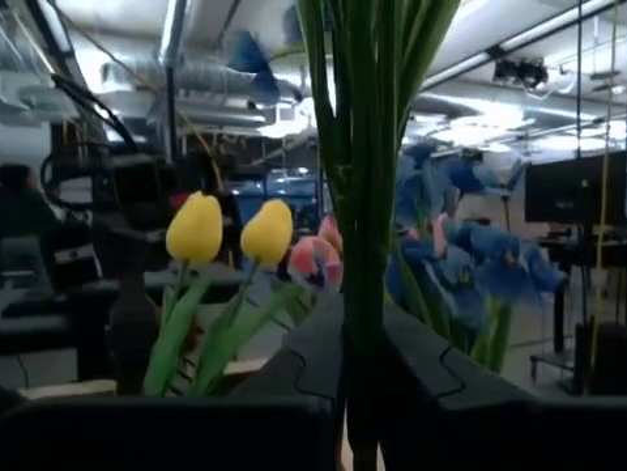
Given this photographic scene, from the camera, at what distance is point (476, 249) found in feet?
0.59

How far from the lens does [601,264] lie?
2.43m

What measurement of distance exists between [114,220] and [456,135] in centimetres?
544.0

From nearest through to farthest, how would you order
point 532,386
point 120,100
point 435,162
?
point 435,162
point 532,386
point 120,100

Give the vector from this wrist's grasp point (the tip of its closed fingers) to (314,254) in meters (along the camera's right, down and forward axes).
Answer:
(-0.011, -0.007, 0.152)

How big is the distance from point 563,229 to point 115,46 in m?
4.11

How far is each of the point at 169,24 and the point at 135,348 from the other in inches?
142.13

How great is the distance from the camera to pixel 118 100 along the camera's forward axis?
14.983ft

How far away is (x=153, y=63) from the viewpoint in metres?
4.13

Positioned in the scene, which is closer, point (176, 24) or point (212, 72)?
point (176, 24)

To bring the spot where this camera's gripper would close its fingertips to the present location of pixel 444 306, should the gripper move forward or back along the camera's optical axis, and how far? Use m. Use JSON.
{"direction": "forward", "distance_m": 0.082}

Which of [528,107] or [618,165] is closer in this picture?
[618,165]

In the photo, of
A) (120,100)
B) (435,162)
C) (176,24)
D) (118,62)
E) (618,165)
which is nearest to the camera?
(435,162)

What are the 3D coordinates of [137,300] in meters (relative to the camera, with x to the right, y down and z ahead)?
(-0.259, 0.096, 0.623)

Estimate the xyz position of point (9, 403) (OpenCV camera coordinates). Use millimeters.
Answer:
(-418, 231, 579)

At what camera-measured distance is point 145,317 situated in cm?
62.6

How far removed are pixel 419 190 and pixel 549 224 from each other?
117.24 inches

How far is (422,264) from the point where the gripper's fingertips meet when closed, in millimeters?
91

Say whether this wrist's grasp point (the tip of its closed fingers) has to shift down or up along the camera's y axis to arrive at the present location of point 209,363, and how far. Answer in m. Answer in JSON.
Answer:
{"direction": "down", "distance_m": 0.061}

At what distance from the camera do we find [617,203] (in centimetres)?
231.8

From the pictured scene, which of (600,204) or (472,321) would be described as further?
(600,204)

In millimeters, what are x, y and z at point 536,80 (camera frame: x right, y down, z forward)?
(2531, -1757, 4767)

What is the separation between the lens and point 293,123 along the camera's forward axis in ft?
18.64

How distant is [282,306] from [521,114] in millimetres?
5591

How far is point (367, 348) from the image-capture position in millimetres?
89

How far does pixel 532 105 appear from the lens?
4997 millimetres
